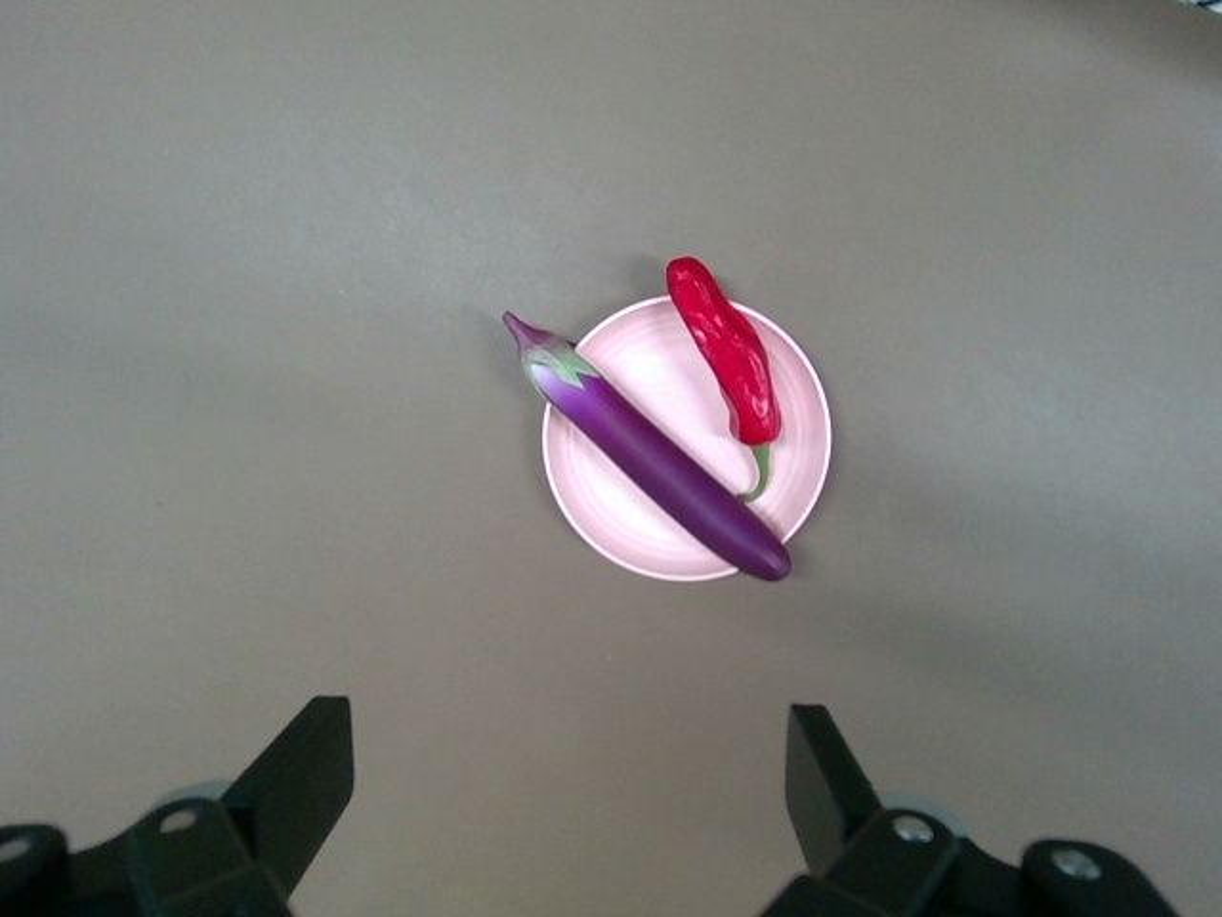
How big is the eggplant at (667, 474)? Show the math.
True span ≈ 24.6 cm
Edges: (506, 324), (780, 578)
Span in the image = √((780 − 506)² + (578 − 324)²) = 374 px
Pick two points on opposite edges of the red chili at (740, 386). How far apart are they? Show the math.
True span ≈ 15.2 cm
Edges: (694, 258), (769, 465)
Span in the image = √((769 − 694)² + (465 − 258)²) = 220 px
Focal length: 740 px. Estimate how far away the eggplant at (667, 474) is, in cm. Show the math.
Distance = focal length × true span ÷ span in the image = 740 × 24.6 ÷ 374 = 48.7 cm
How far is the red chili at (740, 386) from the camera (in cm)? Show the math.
Distance = focal length × true span ÷ span in the image = 740 × 15.2 ÷ 220 = 51.1 cm
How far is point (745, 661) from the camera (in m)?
0.561
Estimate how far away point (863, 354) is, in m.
0.522
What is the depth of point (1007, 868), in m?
0.104
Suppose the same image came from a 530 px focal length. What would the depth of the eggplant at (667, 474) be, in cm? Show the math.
Distance = focal length × true span ÷ span in the image = 530 × 24.6 ÷ 374 = 34.9 cm
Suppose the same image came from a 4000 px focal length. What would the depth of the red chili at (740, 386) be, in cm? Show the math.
Distance = focal length × true span ÷ span in the image = 4000 × 15.2 ÷ 220 = 276.4 cm
